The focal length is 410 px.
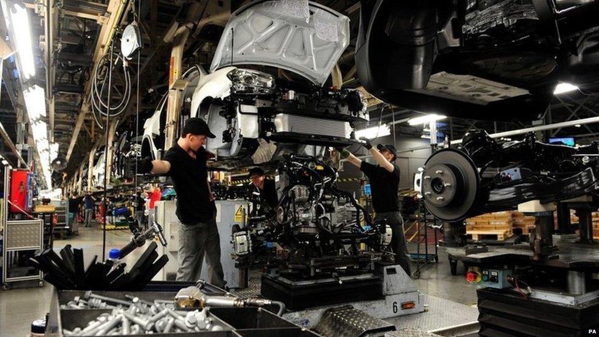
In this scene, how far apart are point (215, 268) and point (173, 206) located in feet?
5.20

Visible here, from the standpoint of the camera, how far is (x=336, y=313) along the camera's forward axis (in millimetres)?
3096

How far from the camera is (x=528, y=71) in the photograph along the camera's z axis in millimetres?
2293

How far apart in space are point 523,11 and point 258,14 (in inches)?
107

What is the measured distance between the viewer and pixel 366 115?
4.20 m

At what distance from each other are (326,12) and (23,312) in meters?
4.31

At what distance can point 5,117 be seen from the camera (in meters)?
9.34

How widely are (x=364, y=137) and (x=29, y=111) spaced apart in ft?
20.1

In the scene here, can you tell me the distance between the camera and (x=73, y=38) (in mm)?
6859

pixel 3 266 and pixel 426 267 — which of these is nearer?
pixel 3 266

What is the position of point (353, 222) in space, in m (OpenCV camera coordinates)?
(0.52, 0.52, 4.01)

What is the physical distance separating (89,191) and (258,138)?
13352 mm

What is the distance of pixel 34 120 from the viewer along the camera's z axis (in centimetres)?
782

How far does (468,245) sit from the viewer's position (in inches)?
115

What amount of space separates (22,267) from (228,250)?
3.63 m

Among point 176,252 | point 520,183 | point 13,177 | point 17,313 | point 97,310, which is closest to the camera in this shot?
point 97,310

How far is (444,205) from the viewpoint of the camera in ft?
8.38

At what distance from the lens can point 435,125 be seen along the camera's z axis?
20.2 ft

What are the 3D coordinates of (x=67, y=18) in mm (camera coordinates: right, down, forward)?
(-3523, -2286, 6301)

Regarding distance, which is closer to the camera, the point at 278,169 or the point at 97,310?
the point at 97,310

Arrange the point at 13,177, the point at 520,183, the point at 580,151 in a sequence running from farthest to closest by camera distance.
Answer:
the point at 13,177
the point at 580,151
the point at 520,183

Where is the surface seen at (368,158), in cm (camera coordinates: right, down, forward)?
(206, -29, 1235)

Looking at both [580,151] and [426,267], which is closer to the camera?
[580,151]
